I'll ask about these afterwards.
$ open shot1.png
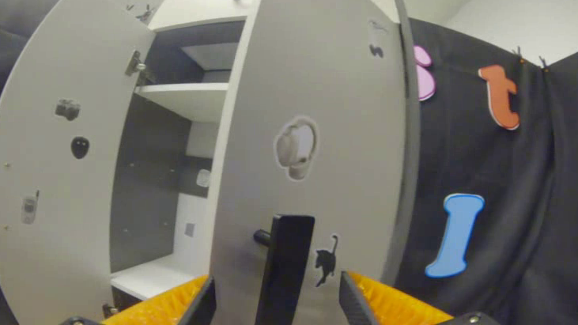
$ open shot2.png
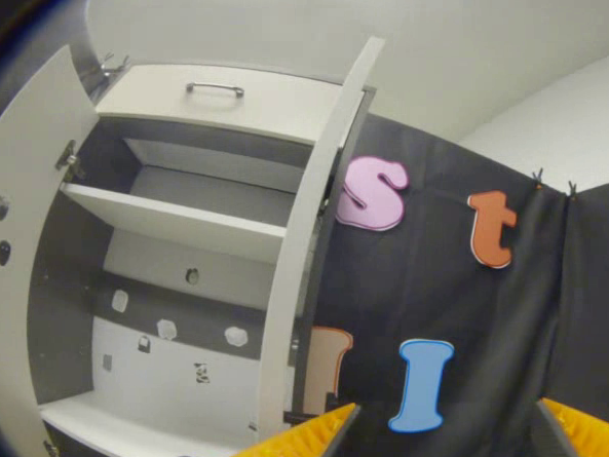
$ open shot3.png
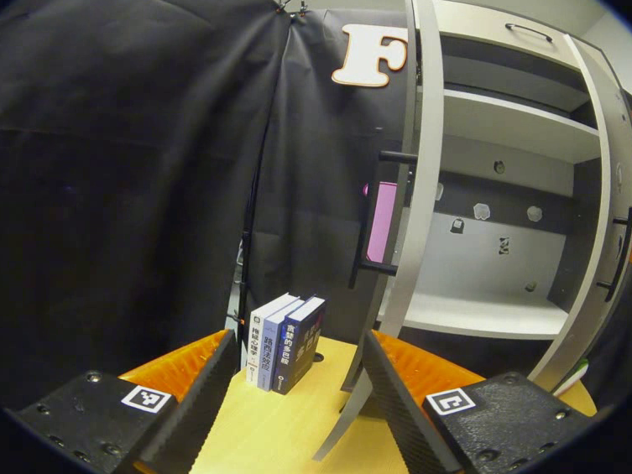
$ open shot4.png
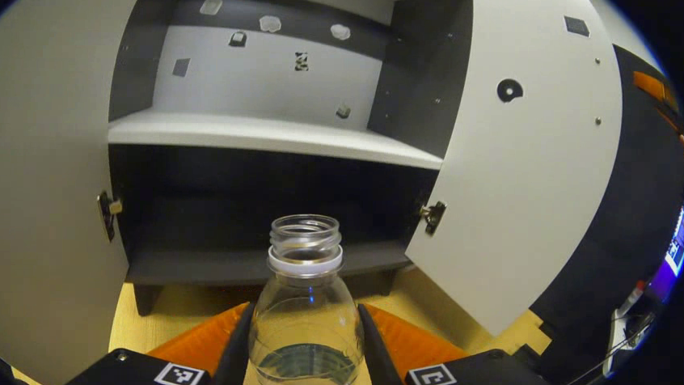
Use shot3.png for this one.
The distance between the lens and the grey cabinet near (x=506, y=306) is 477 millimetres.
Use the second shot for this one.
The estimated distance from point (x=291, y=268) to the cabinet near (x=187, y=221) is 358 millimetres.
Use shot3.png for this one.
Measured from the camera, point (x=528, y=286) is 547 millimetres away.
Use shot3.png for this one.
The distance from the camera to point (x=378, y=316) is 421 millimetres.
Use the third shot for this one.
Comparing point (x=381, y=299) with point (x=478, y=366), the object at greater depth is point (x=478, y=366).
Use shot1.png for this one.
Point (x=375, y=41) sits 284 millimetres from the camera.
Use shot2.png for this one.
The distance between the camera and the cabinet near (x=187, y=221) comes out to 499 millimetres.
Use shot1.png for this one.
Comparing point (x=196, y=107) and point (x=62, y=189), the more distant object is point (x=196, y=107).
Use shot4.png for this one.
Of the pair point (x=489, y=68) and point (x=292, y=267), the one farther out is point (x=489, y=68).
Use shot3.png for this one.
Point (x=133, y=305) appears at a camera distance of 493 millimetres.
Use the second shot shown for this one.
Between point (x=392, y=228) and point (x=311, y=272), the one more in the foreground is point (x=311, y=272).
